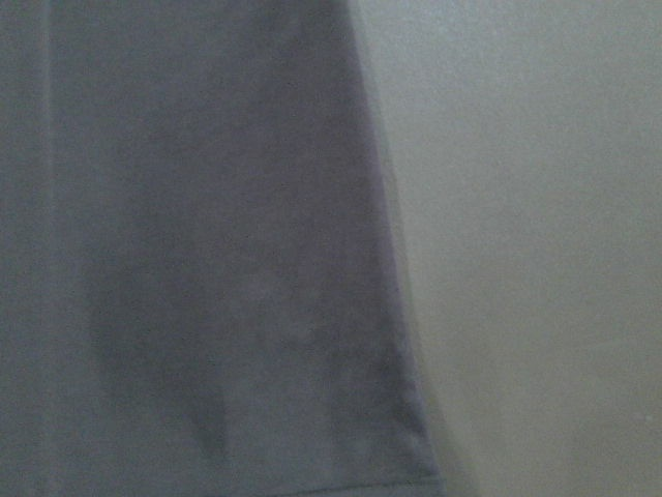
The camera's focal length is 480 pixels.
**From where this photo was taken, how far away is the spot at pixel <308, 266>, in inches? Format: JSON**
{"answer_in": 6.7}

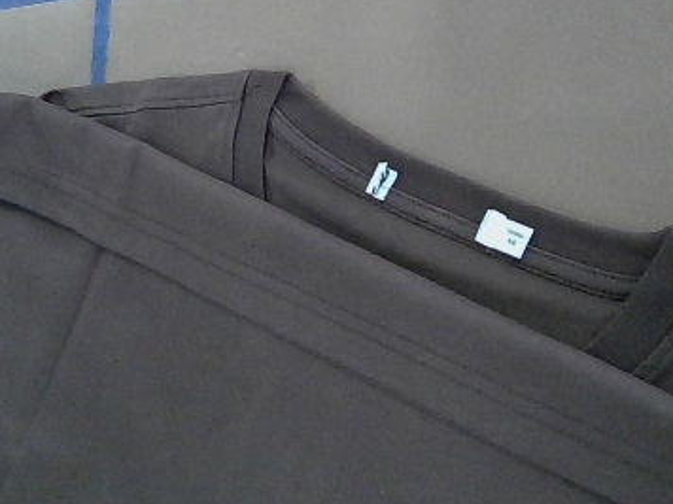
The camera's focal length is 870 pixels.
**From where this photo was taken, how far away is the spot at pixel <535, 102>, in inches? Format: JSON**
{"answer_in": 12.7}

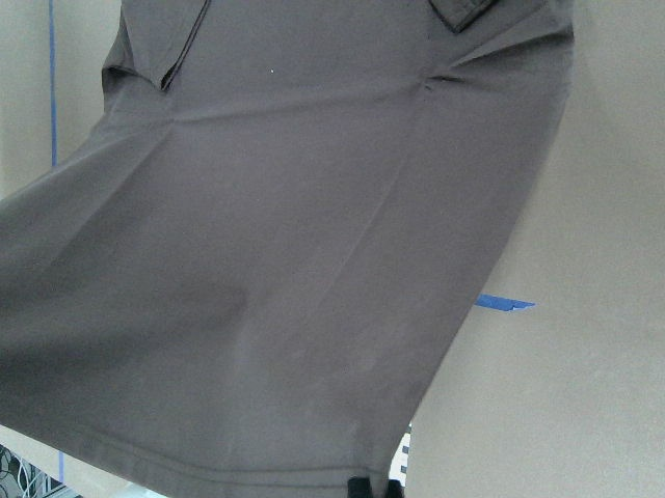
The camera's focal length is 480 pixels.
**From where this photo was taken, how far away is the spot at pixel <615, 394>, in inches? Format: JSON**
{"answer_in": 13.6}

